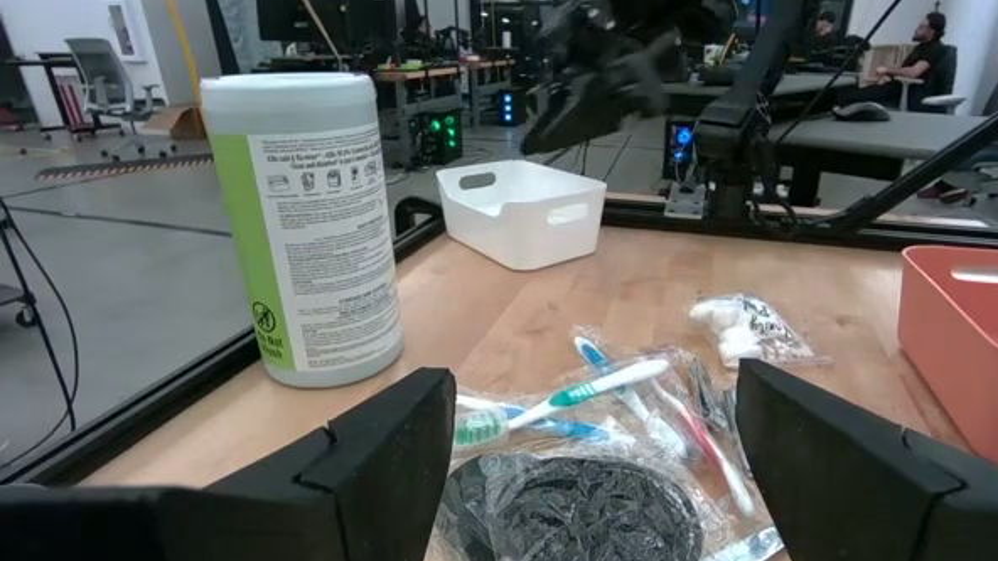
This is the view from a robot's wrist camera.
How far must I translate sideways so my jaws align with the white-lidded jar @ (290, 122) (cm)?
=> Left 16.2 cm.
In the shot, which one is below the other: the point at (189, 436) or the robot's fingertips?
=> The point at (189, 436).
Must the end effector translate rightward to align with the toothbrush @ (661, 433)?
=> Yes.
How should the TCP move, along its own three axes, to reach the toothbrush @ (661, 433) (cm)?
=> Right 6.1 cm / down 14.5 cm / forward 18.5 cm.
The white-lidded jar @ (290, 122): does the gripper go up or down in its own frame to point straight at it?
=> Up.
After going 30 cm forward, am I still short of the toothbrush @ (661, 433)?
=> No.
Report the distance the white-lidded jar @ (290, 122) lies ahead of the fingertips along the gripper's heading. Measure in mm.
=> 241 mm.
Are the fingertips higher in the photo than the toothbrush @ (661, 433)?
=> Yes.
